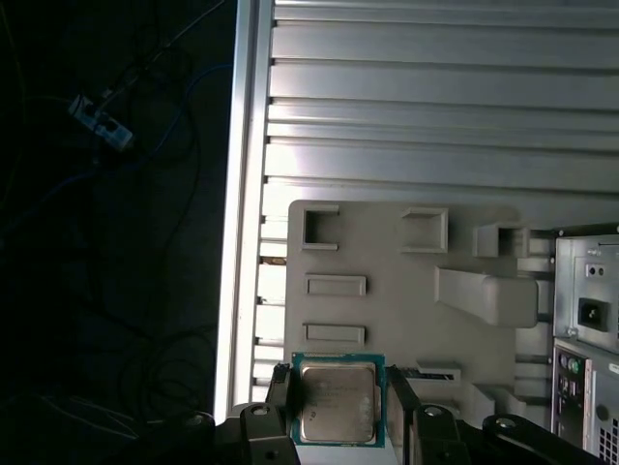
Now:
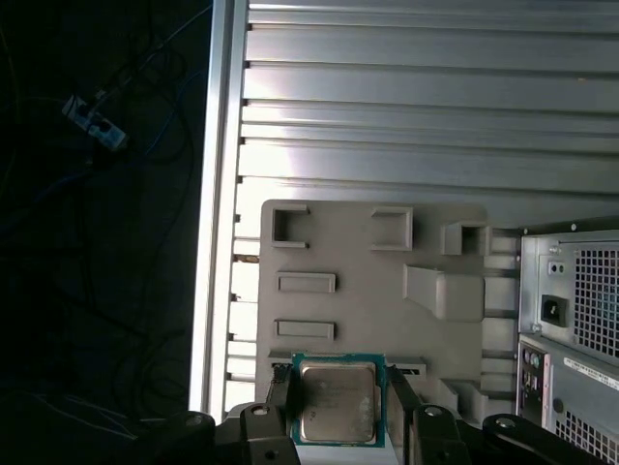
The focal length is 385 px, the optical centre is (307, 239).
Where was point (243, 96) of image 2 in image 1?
[269, 94]
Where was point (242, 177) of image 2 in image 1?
[268, 177]
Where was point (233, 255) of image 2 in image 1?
[259, 257]
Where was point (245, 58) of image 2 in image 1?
[271, 55]
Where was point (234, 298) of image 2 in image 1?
[260, 301]
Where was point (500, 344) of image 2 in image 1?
[533, 348]
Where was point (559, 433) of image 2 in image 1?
[604, 441]
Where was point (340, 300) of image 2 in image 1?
[371, 304]
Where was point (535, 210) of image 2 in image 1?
[569, 211]
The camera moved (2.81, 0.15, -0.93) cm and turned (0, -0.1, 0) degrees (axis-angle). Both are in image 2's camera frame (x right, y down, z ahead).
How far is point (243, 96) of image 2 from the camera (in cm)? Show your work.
In image 1: (269, 94)
Lens distortion: small
Without the rotation = (269, 94) rotated by (0, 0.1, 0) degrees = (270, 94)
Shift in x = 270 − 243 = 27 px
Pixels from centre = 270 − 307 = -37 px
Depth = (focal length × move right − pixels from centre × move ahead) ÷ shift = (385 × 2.81 − (-37) × (-0.93)) ÷ 27 = (1081.85 − 34.41) ÷ 27 = 1047.44 ÷ 27 = 38.8 cm
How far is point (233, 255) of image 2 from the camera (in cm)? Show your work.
In image 1: (259, 257)
Lens distortion: small
Without the rotation = (259, 257) rotated by (0, 0.1, 0) degrees = (260, 257)
Shift in x = 260 − 233 = 27 px
Pixels from centre = 260 − 307 = -47 px
Depth = (focal length × move right − pixels from centre × move ahead) ÷ shift = (385 × 2.81 − (-47) × (-0.93)) ÷ 27 = (1081.85 − 43.71) ÷ 27 = 1038.14 ÷ 27 = 38.4 cm
